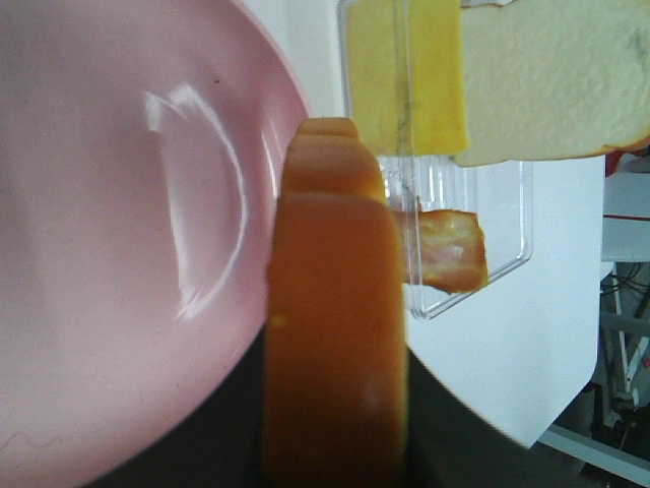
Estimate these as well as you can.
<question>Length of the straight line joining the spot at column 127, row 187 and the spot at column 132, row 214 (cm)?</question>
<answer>1</answer>
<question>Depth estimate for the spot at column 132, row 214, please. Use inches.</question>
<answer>8</answer>
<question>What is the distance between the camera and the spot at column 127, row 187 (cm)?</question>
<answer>21</answer>
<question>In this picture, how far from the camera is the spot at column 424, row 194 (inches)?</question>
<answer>14</answer>
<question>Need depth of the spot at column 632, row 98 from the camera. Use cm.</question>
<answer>28</answer>
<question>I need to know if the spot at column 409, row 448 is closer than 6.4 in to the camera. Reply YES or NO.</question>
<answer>YES</answer>
